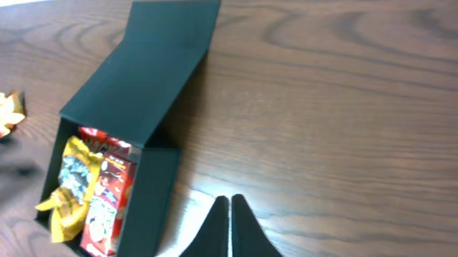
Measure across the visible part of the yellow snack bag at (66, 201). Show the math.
Actual size ≈ 13.0 cm
Edges: (51, 233), (90, 152)
Apparent size = √((90 - 51)² + (233 - 152)²) = 90 px
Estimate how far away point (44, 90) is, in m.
0.560
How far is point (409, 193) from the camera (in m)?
0.234
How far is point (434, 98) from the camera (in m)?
0.233
